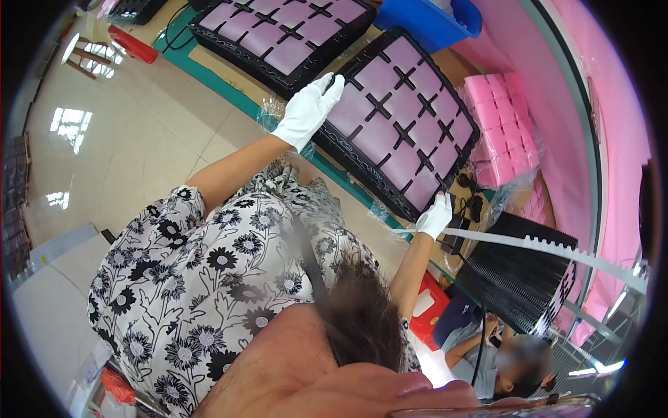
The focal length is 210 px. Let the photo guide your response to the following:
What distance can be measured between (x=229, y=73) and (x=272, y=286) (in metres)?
0.568

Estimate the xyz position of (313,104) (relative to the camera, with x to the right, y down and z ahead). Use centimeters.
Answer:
(-2.9, -16.9, 30.4)

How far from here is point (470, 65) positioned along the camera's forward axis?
0.564 m

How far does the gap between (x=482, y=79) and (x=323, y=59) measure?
0.498 m

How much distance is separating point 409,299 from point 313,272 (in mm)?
269

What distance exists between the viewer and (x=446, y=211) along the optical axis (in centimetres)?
41.6

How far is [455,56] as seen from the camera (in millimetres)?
555

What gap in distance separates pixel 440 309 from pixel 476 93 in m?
1.291

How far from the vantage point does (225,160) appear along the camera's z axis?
0.293m

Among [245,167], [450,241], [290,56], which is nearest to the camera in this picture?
[245,167]

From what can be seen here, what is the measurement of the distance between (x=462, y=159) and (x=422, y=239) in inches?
10.45

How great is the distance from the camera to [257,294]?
0.493 feet

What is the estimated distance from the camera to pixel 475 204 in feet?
2.107

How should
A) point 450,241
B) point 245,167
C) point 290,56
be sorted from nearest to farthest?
point 245,167 → point 290,56 → point 450,241

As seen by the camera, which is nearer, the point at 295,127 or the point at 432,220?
the point at 295,127

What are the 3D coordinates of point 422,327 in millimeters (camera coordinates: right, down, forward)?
(596, 759, 1176)

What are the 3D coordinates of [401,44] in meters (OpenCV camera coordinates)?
(0.160, -0.388, 0.361)

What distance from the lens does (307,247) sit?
0.238m

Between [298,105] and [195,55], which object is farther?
[195,55]

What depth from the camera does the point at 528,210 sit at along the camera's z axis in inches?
30.77

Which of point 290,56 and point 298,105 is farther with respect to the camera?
point 290,56

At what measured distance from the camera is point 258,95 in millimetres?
471

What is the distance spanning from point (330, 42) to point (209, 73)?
343 mm
